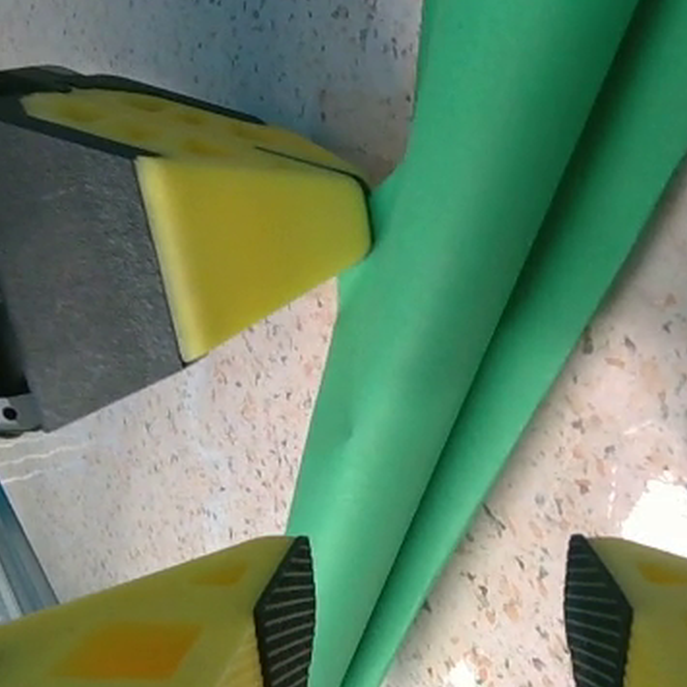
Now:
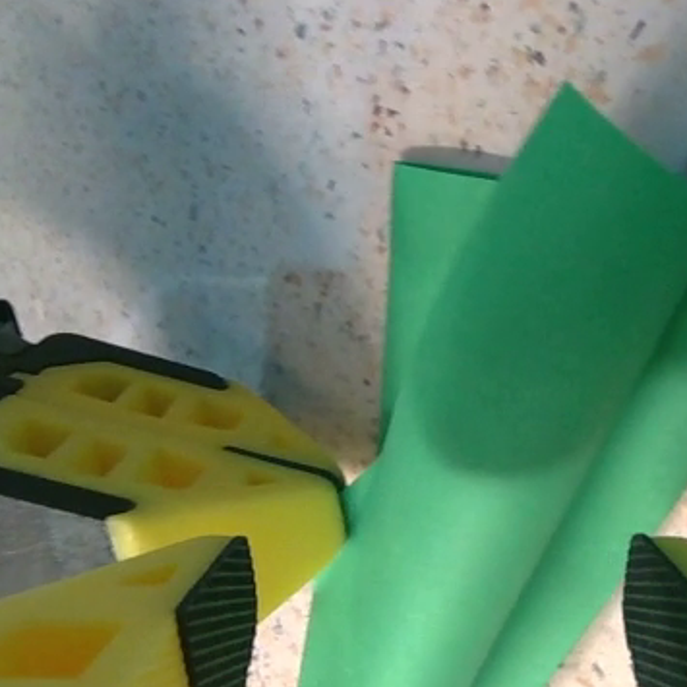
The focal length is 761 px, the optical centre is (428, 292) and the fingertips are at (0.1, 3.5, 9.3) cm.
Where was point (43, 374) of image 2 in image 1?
[91, 90]
